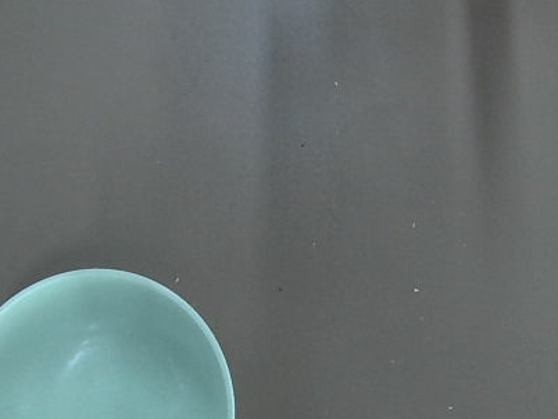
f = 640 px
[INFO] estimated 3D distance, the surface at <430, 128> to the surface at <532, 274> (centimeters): 10
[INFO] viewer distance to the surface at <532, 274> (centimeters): 37
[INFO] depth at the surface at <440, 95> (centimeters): 39
